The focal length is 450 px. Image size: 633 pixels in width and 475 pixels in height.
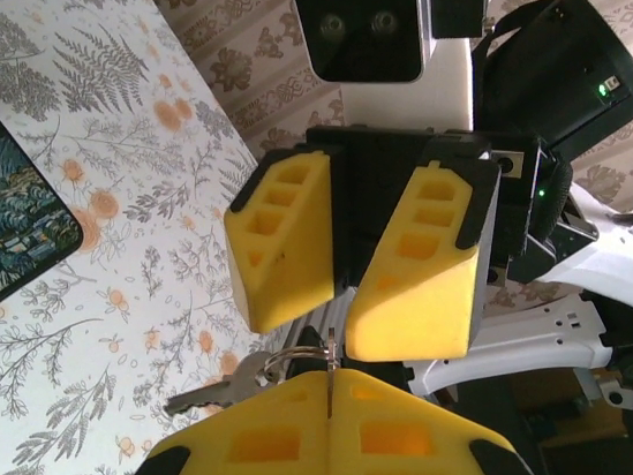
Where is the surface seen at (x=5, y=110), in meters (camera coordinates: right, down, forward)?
(-0.251, -0.103, 0.358)

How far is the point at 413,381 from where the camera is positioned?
1.498ft

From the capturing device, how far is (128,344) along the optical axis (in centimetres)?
37.6

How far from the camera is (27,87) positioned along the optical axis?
383 millimetres

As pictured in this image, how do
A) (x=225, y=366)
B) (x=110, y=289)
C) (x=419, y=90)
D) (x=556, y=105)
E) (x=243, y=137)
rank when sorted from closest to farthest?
(x=419, y=90) → (x=556, y=105) → (x=110, y=289) → (x=225, y=366) → (x=243, y=137)

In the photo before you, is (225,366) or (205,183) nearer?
(225,366)

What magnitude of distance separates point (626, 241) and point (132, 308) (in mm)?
392

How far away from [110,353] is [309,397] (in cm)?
33.0

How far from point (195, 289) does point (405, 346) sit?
38.5 cm

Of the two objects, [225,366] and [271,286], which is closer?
[271,286]

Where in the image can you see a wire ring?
(292, 353)

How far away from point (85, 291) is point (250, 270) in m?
0.292

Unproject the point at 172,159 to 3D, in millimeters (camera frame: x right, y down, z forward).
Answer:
(-167, -90, 518)

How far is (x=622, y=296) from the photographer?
35.3 centimetres

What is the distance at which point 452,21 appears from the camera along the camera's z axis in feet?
0.465

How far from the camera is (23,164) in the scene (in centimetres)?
25.9

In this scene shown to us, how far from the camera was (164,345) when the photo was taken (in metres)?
0.407

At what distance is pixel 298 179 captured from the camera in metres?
0.152

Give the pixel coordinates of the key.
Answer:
[330, 356]
